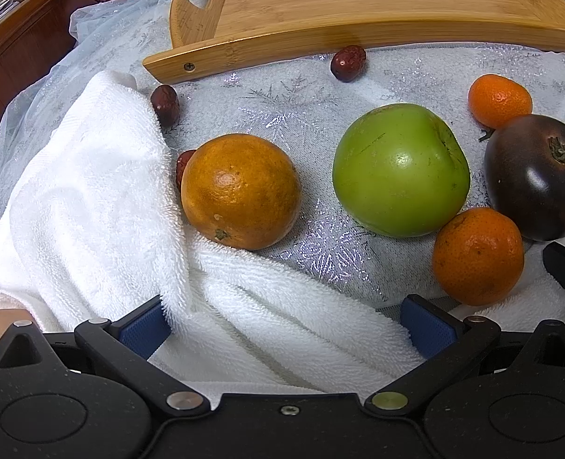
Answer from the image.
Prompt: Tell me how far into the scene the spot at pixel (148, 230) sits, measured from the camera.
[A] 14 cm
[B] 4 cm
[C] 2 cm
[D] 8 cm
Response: A

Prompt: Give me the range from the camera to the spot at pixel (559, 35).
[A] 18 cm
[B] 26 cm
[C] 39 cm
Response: A

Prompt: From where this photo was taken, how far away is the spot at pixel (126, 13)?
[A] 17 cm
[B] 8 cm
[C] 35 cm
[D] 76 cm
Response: C

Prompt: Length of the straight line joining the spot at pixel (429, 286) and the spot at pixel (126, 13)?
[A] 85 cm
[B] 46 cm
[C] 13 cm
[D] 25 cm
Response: B

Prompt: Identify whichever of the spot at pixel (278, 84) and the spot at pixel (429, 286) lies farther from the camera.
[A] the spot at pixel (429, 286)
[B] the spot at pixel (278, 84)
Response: B

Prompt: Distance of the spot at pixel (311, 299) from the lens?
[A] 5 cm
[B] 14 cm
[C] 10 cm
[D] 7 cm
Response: B

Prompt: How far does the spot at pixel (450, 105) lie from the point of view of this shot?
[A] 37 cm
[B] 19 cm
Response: B

